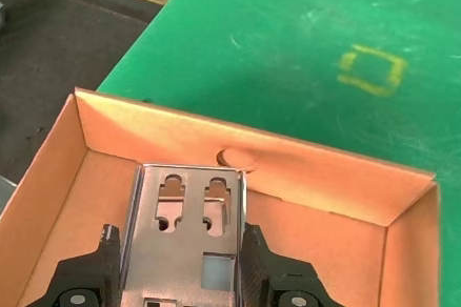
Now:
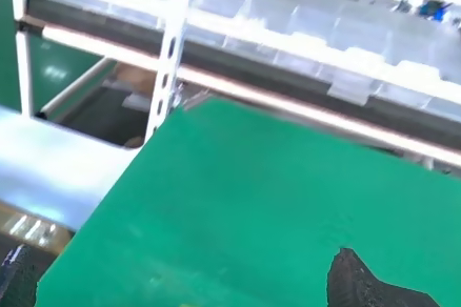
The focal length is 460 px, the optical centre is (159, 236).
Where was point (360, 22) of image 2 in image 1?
out of view
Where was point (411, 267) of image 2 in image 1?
out of view
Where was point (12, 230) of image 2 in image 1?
out of view
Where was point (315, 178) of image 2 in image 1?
out of view
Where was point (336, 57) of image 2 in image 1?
out of view
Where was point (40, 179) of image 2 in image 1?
out of view
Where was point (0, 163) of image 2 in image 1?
out of view
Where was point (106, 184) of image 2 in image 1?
out of view
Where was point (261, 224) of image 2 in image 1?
out of view
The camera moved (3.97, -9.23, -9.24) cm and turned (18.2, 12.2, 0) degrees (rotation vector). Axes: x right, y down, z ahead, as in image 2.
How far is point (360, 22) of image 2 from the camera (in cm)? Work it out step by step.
Same point in image 1: out of view, so can't triangulate
Estimated depth: about 108.2 cm
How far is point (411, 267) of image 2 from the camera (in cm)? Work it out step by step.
Same point in image 1: out of view, so can't triangulate
Estimated depth: about 54.5 cm
